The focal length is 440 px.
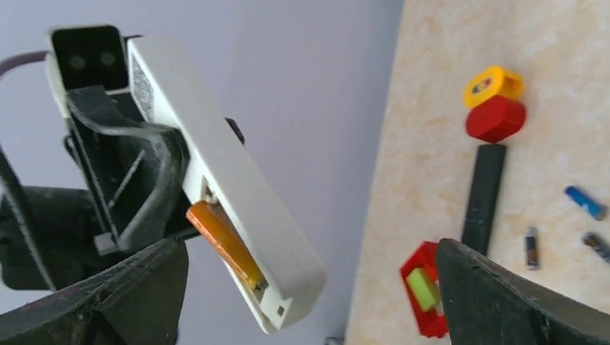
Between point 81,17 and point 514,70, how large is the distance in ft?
1.999

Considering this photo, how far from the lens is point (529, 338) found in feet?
0.266

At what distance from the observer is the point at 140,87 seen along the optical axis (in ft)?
0.707

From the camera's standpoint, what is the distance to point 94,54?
0.285 metres

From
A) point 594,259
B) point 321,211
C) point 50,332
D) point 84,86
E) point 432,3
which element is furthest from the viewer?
point 321,211

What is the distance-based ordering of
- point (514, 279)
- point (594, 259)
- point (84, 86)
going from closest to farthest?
1. point (514, 279)
2. point (84, 86)
3. point (594, 259)

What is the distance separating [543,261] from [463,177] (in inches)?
6.23

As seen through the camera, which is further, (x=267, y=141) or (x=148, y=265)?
(x=267, y=141)

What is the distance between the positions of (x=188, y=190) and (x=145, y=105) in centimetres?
5.4

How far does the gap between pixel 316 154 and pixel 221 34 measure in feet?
0.846

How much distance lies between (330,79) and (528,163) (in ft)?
1.402

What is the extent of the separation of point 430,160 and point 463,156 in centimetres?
7.0

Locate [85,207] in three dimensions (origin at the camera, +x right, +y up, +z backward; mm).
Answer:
(-152, -25, -306)

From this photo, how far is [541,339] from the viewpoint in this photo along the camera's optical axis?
77 mm

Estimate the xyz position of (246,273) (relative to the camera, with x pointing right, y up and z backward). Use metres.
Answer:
(-0.021, -0.037, -0.161)

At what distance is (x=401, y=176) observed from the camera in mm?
683

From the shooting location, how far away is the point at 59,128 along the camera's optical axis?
651 millimetres

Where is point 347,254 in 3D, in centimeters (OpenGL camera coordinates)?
(8.0, -15.3, -81.0)

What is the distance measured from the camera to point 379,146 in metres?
0.839

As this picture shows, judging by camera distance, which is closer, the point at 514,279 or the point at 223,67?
the point at 514,279

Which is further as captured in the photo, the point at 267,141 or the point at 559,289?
the point at 267,141

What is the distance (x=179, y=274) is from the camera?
0.457 ft

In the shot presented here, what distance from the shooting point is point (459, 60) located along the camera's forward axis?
0.608 m
